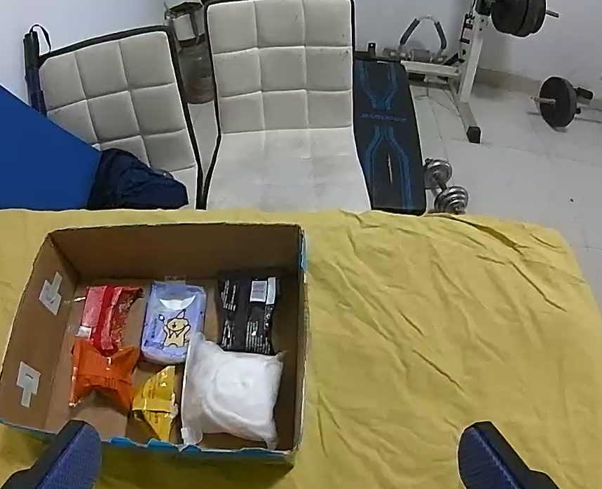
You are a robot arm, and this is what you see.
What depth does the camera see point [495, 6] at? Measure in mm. Around 1589 mm.
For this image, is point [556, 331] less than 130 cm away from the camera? yes
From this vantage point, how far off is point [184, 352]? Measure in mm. Somewhere near 483 mm.
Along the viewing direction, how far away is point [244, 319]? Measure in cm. Around 50.6 cm.
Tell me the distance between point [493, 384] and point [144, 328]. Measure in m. About 0.441 m.
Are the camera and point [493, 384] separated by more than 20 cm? yes
